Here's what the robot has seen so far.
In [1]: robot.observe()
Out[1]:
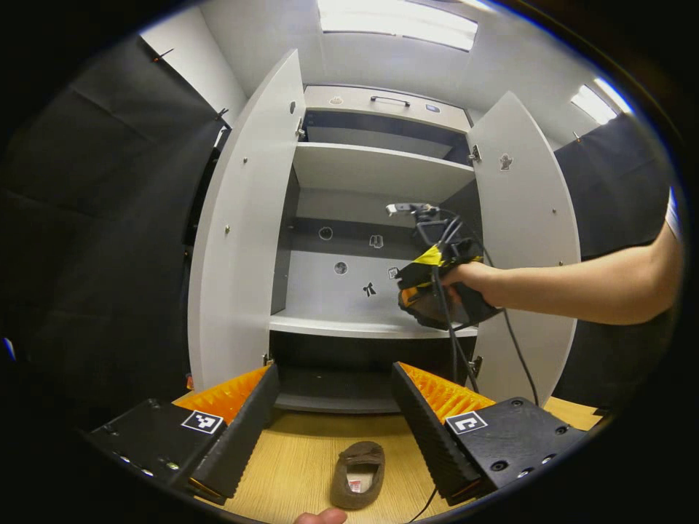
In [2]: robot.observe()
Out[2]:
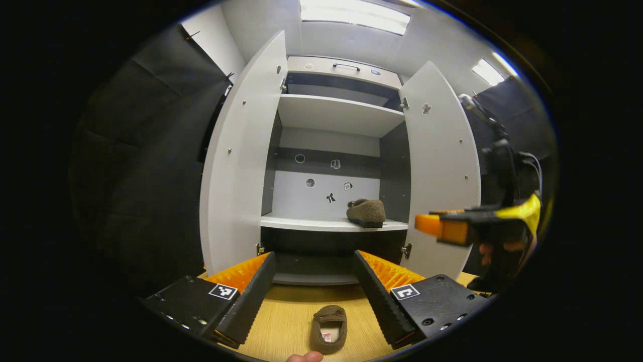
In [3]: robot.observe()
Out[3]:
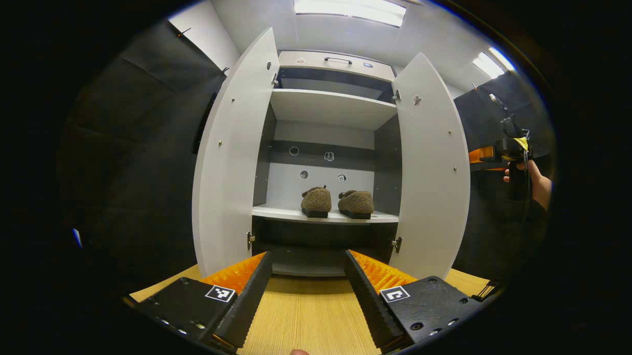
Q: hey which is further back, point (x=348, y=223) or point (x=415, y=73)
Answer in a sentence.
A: It's point (x=348, y=223).
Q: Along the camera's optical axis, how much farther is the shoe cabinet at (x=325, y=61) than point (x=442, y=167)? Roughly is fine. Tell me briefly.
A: By about 24 centimetres.
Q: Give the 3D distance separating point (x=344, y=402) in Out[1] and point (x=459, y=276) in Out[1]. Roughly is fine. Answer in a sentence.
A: It comes to 38 centimetres.
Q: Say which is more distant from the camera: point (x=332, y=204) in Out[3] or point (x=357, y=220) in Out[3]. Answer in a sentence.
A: I think point (x=332, y=204) in Out[3].
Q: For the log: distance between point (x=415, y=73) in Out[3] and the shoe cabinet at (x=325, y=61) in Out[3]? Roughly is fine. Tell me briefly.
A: roughly 40 centimetres
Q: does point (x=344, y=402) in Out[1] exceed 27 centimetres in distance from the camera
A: Yes
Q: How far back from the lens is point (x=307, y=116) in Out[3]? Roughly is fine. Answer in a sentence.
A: The depth is 74 centimetres.
